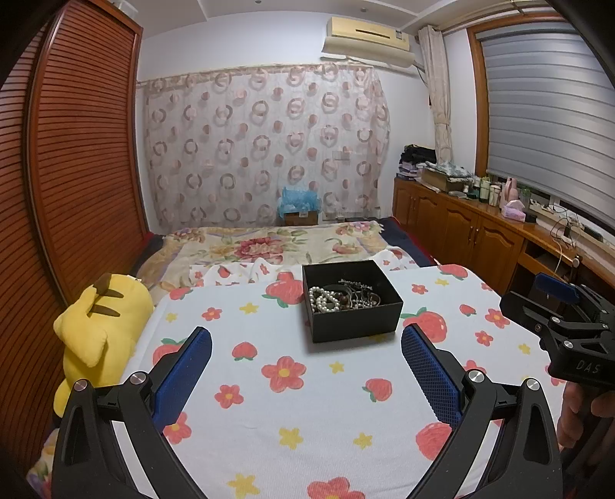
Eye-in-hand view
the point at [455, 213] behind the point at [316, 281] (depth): 102 cm
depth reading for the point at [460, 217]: 139 cm
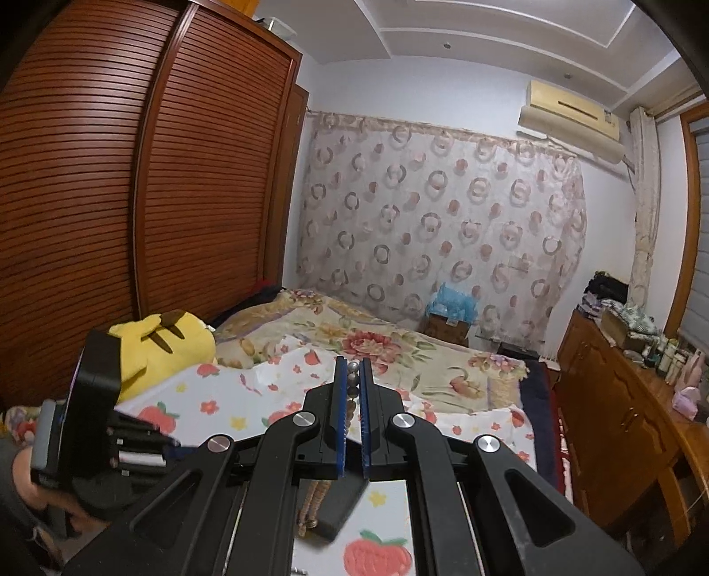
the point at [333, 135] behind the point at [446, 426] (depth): 125 cm
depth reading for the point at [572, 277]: 157 cm
